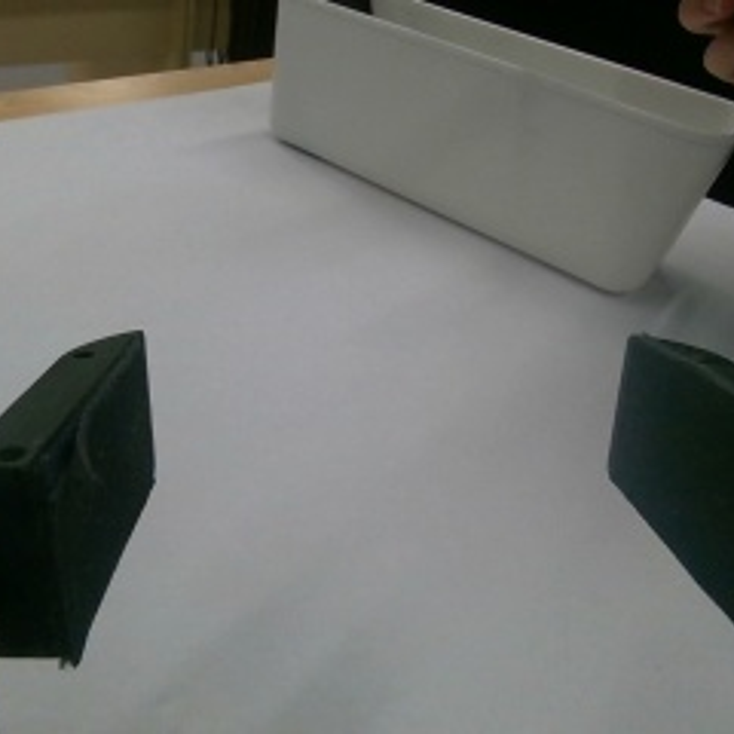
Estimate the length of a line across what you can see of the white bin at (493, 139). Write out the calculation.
Real span ≈ 25.6 cm
Opposite edges: (277, 69), (696, 204)
Span in the image = √((696 - 277)² + (204 - 69)²) = 440 px
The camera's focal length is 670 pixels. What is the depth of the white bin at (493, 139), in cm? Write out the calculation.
Depth = focal length × real span / span in the image = 670 × 25.6 / 440 = 39.0 cm
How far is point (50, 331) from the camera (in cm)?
25.8
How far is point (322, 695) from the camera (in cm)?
16.7
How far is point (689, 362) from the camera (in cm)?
8.9
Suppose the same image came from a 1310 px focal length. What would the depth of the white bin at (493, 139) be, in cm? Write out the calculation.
Depth = focal length × real span / span in the image = 1310 × 25.6 / 440 = 76.2 cm
